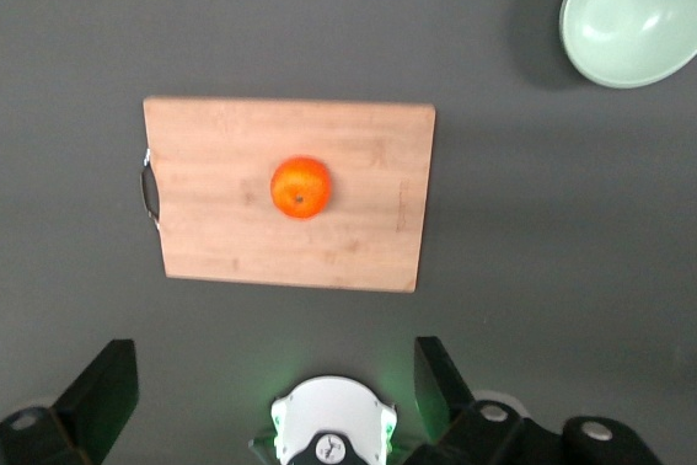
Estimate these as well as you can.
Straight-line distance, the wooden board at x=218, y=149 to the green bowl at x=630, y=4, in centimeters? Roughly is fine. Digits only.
45

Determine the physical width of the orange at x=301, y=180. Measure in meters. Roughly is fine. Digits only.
0.07

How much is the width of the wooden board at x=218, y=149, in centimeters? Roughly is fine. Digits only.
32

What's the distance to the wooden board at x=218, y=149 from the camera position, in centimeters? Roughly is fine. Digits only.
56

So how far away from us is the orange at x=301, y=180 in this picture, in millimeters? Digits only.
507

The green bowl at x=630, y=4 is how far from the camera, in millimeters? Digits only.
464

